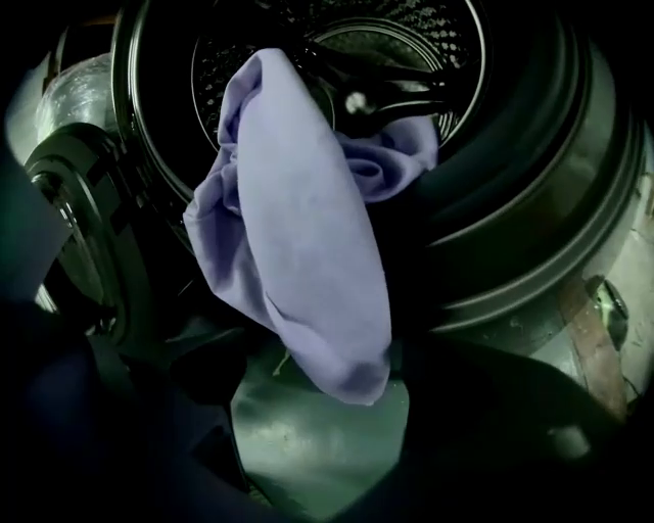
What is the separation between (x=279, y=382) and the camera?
293mm

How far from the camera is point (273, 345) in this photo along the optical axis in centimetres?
39.2

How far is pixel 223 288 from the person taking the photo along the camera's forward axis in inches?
4.96

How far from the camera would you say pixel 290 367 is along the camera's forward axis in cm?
32.1

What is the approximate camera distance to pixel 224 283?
0.126 meters
